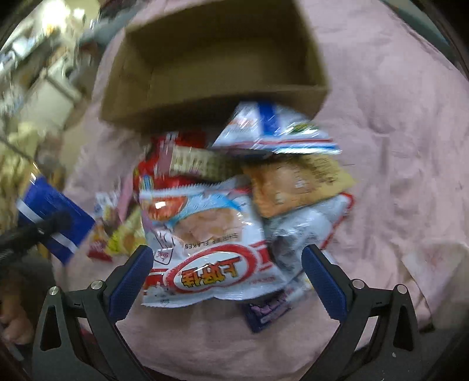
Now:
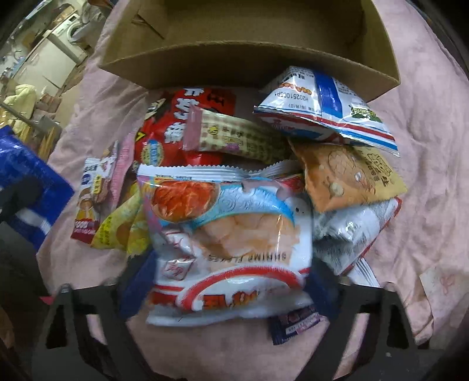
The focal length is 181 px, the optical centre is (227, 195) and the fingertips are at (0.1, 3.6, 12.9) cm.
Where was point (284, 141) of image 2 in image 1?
[238, 165]
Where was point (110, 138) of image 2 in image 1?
[115, 177]
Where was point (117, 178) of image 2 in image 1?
[122, 207]
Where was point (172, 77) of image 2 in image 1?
[157, 124]
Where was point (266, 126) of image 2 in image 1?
[225, 154]
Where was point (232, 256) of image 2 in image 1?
[200, 242]
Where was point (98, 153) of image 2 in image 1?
[106, 189]
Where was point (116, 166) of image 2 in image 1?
[121, 198]
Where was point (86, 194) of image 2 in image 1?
[99, 220]
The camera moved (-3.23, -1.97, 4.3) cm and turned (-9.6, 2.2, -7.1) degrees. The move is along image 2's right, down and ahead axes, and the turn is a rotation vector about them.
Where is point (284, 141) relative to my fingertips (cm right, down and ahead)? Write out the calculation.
Match in image 1: (238, 165)
Lens distortion: too large to triangulate
Estimated depth ≈ 14.0 cm
Right of the camera ≈ 4.7 cm
Down from the camera ≈ -4.5 cm
Offset = (right, down, depth) − fingertips = (4.7, -4.5, 14.0) − (0.1, 3.6, 12.9) = (4.6, -8.1, 1.1) cm
Between the fingers? no
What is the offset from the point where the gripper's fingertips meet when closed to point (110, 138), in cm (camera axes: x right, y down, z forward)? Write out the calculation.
Match in image 1: (115, 177)
Lens distortion: too large to triangulate
Estimated depth ≈ 18.5 cm
Right of the camera ≈ -14.6 cm
Down from the camera ≈ -7.1 cm
Offset = (right, down, depth) − fingertips = (-14.6, -7.1, 18.5) − (0.1, 3.6, 12.9) = (-14.7, -10.7, 5.6) cm
Between the fingers? no
